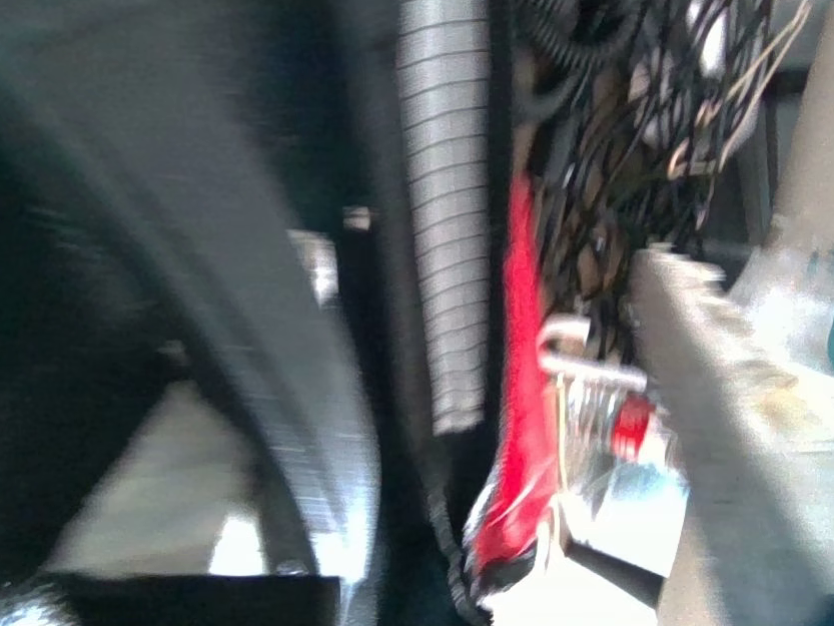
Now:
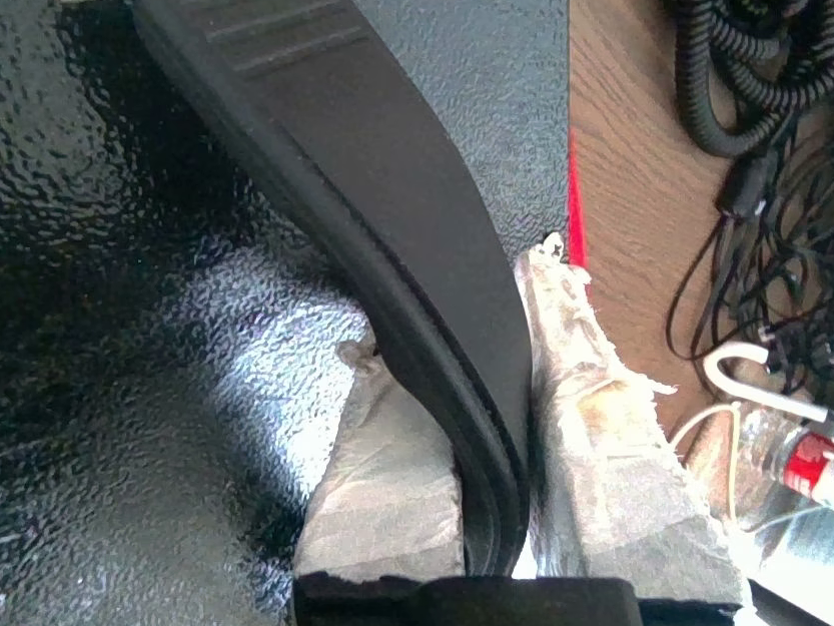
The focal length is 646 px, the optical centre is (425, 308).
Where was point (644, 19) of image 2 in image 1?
out of view
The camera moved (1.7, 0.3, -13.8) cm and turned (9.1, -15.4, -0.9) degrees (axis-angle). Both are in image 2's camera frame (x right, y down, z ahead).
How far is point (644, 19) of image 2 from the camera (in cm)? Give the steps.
Same point in image 1: out of view, so can't triangulate
Estimated depth ≈ 43.6 cm
